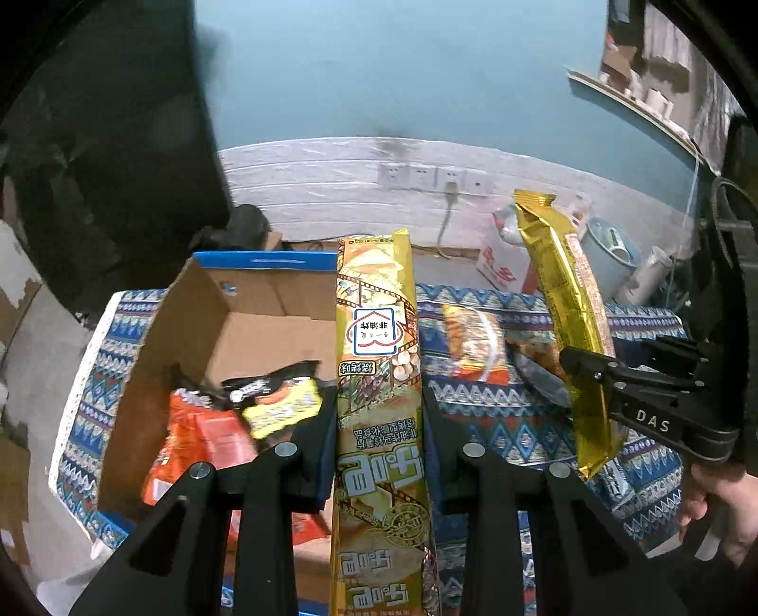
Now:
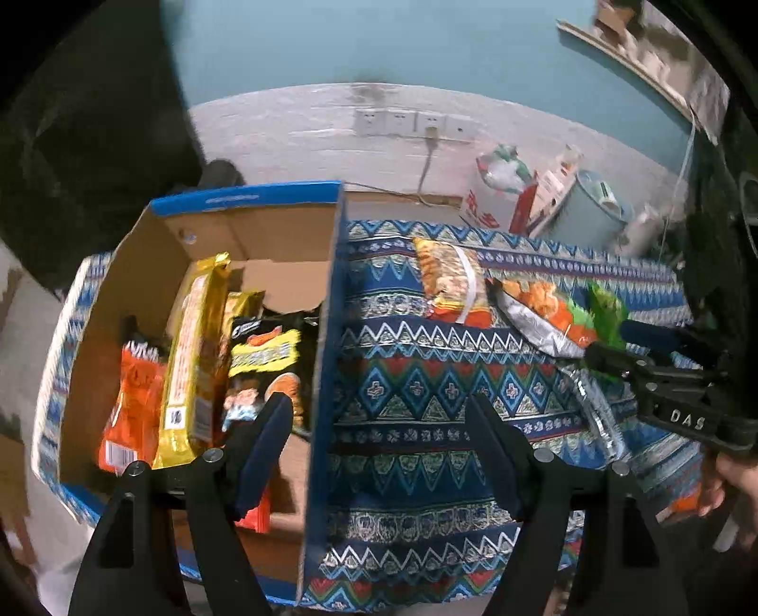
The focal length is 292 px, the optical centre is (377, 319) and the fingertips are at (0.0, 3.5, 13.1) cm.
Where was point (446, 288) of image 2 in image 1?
[470, 351]
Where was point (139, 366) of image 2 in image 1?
[191, 411]
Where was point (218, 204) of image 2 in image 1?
[264, 264]
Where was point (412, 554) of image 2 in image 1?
[435, 583]
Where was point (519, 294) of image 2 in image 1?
[534, 355]
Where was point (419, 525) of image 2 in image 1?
[443, 558]
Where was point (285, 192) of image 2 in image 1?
[328, 260]
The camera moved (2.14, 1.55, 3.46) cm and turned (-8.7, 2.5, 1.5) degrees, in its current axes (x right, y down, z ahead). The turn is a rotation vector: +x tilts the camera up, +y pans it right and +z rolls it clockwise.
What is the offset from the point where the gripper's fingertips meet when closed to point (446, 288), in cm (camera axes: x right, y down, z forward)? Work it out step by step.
In image 1: (470, 351)
Lens distortion: too large to triangulate
Estimated depth ≈ 27.2 cm
Right of the camera ≈ 6.6 cm
Down from the camera ≈ -3.0 cm
Offset = (right, down, depth) - fingertips = (6.6, -3.0, 27.2) - (0.0, 3.5, 13.1) = (6.6, -6.5, 14.1) cm
If I closed now, would that point be between the fingertips? no
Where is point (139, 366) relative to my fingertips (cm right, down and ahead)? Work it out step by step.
In image 1: (191, 411)
Lens distortion: too large to triangulate
Estimated depth ≈ 19.0 cm
Right of the camera ≈ -20.8 cm
Down from the camera ≈ 4.1 cm
Offset = (right, down, depth) - fingertips = (-20.8, 4.1, 19.0) - (0.0, 3.5, 13.1) = (-20.8, 0.6, 5.9) cm
If I closed now, would that point be between the fingertips? no
